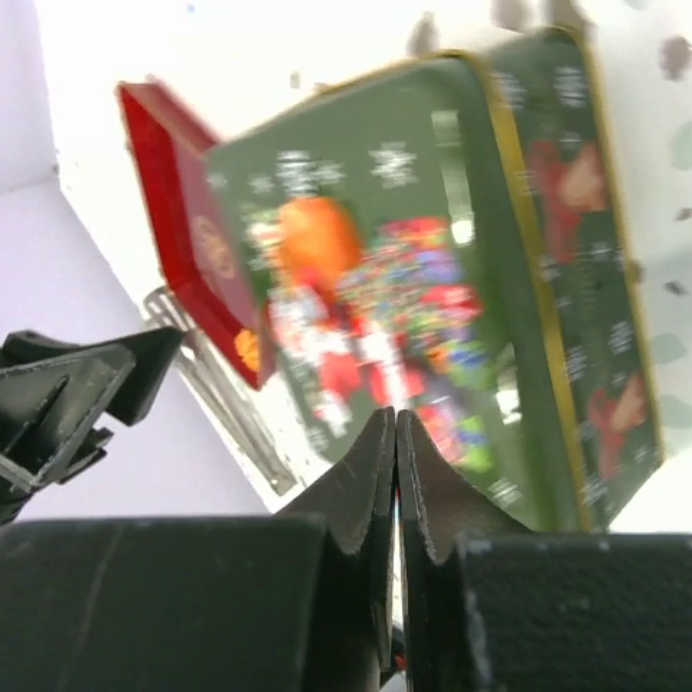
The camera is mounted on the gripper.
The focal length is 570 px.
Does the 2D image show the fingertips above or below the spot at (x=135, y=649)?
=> above
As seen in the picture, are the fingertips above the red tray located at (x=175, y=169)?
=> no
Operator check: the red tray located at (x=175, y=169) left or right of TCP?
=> left
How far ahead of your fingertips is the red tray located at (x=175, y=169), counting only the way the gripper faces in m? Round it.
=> about 0.31 m
